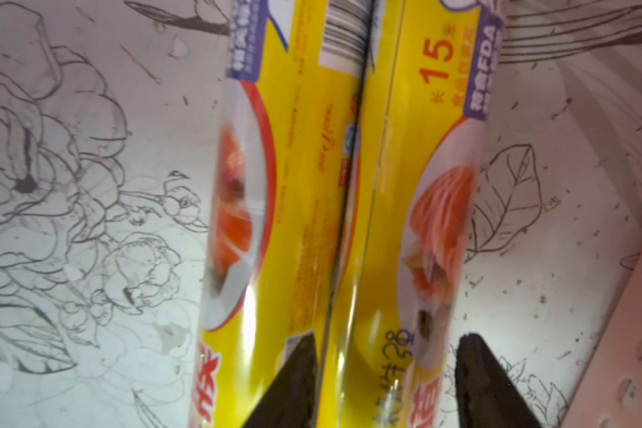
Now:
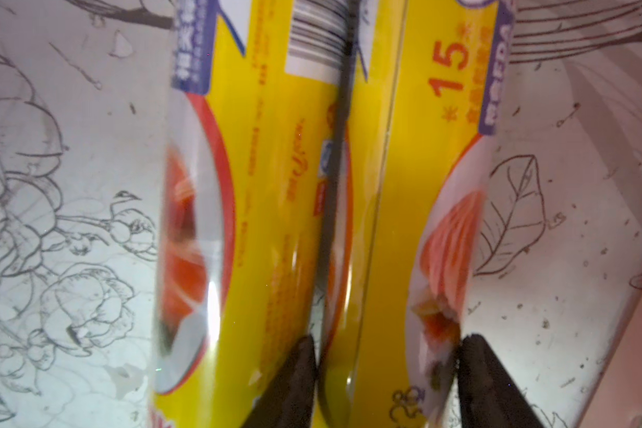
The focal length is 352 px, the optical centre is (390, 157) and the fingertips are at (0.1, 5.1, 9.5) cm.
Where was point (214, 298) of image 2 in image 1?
[257, 249]
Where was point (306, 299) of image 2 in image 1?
[330, 257]
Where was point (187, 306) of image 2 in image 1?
[235, 255]
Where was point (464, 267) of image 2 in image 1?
[453, 231]
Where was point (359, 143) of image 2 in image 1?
[367, 124]
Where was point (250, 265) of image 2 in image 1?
[287, 222]
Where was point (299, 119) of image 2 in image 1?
[328, 104]
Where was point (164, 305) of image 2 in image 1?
[214, 255]
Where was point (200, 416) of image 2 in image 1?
[242, 350]
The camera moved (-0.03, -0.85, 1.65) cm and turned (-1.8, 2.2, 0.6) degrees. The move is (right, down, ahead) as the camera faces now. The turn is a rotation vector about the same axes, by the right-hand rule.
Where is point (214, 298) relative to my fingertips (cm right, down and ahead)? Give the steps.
Same point in image 1: (257, 249)
Lens distortion: small
With the camera's turn undone = (257, 249) rotated by (1.8, -2.2, -0.6) degrees = (243, 240)
Parallax in y = 240 − 298 = -58 px
Pixels from centre = 240 − 157 = 83 px
Depth = (focal length × move down − pixels from centre × move ahead) ÷ parallax = (352 × (-0.85) − 83 × 1.65) ÷ (-58) = (-299.2 − 136.95) ÷ (-58) = -436.15 ÷ (-58) = 7.5 cm
Right of the camera ≈ -3.8 cm
Down from the camera ≈ 2.8 cm
Offset = (right, down, depth) − fingertips = (-3.8, 2.8, 7.5) − (0.1, 5.1, 9.5) = (-3.9, -2.3, -2.0) cm
If I closed now, would that point be between the fingertips? no
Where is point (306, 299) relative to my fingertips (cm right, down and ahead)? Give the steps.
Same point in image 1: (330, 257)
Lens distortion: small
With the camera's turn undone = (330, 257) rotated by (1.8, -2.2, -0.6) degrees = (318, 247)
Parallax in y = 247 − 299 = -52 px
Pixels from centre = 247 − 157 = 90 px
Depth = (focal length × move down − pixels from centre × move ahead) ÷ parallax = (352 × (-0.85) − 90 × 1.65) ÷ (-52) = (-299.2 − 148.5) ÷ (-52) = -447.7 ÷ (-52) = 8.6 cm
Right of the camera ≈ -2.0 cm
Down from the camera ≈ 3.2 cm
Offset = (right, down, depth) − fingertips = (-2.0, 3.2, 8.6) − (0.1, 5.1, 9.5) = (-2.1, -1.9, -0.9) cm
If I closed now, would that point be between the fingertips? no
